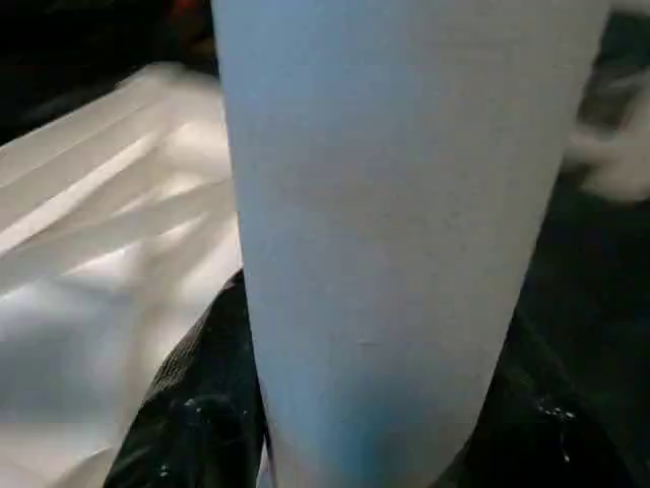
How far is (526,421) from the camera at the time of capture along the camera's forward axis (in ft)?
0.207

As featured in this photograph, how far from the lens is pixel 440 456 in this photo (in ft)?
0.229

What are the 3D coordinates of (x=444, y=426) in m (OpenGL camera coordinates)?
(0.020, -0.030, -0.066)

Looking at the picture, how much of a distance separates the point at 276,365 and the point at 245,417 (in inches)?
0.41

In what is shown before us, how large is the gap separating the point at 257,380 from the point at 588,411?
53mm

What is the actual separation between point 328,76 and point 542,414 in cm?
5.8

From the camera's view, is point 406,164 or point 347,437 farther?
point 347,437

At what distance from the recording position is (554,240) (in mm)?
379

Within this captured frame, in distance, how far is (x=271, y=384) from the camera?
2.68 inches

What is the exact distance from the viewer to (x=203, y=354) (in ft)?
0.223

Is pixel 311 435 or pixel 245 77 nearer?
pixel 245 77

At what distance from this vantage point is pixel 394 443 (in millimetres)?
66

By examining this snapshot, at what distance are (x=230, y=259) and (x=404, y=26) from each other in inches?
11.47

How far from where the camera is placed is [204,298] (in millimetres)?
286

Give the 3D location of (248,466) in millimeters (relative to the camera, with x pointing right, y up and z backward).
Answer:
(-13, -38, -69)

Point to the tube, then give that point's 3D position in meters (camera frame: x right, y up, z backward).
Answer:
(406, 234), at (0.010, 0.001, -0.049)

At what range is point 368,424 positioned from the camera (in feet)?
0.209
